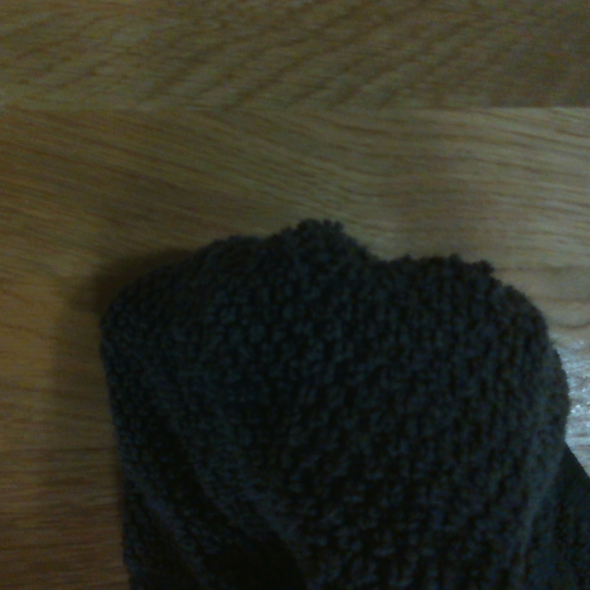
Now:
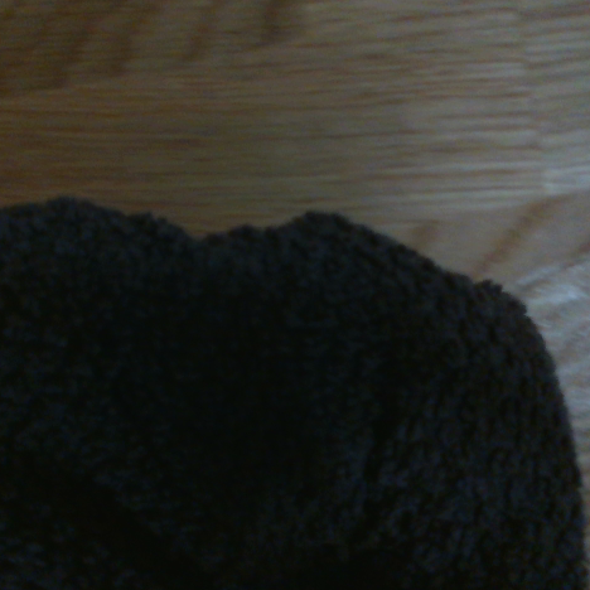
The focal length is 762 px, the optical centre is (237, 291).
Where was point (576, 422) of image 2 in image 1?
out of view
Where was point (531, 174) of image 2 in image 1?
out of view
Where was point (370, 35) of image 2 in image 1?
out of view
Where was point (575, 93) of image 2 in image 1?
out of view
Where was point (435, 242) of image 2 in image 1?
out of view
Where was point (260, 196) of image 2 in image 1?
out of view
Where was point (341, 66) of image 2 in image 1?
out of view
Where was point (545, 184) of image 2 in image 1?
out of view
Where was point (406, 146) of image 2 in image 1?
out of view
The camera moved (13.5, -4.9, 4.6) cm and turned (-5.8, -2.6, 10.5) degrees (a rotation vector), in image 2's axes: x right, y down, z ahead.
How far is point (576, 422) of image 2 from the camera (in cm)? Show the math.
Same point in image 1: out of view, so can't triangulate
Depth ~ 18.7 cm
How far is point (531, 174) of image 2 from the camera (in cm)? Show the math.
Same point in image 1: out of view, so can't triangulate
Depth ~ 18.8 cm
